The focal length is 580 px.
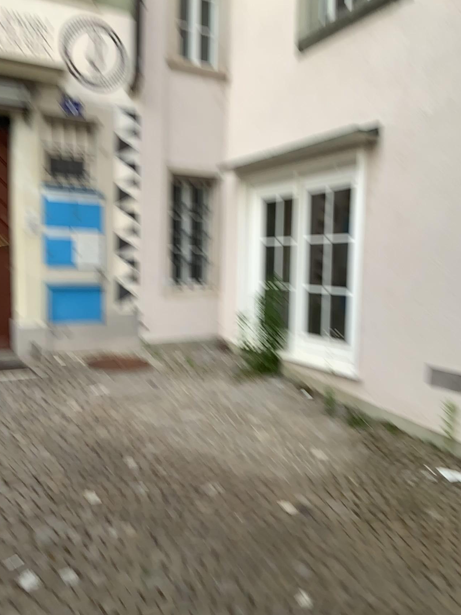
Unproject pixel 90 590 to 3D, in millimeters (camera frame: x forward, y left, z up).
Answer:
(2373, 579, -1172)

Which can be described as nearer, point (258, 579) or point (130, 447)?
point (258, 579)

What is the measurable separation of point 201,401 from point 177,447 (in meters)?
0.99

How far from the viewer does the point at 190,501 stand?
3.15 meters

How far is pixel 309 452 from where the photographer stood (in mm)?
3930

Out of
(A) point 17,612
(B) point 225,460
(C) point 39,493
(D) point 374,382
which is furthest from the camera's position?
(D) point 374,382

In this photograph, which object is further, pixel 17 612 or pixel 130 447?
pixel 130 447

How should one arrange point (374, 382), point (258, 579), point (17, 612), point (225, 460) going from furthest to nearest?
point (374, 382) → point (225, 460) → point (258, 579) → point (17, 612)

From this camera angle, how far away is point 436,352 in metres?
4.18

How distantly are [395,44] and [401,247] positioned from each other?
1559 mm

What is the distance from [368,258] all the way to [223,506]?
2477mm

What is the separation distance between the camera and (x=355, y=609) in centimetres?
238

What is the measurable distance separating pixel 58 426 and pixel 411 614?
263cm

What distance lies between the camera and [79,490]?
10.4 feet

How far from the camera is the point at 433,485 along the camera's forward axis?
357 cm

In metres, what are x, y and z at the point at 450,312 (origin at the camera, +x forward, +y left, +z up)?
(4.05, -1.53, -0.03)

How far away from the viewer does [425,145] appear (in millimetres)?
4215

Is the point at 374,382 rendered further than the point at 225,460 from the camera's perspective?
Yes

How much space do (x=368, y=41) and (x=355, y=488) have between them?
355 centimetres

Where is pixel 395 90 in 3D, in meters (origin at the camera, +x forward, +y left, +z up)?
(4.48, -1.27, 1.66)

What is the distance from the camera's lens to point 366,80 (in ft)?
15.8

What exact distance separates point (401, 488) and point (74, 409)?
2.44 metres

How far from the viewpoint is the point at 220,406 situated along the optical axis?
15.5 ft
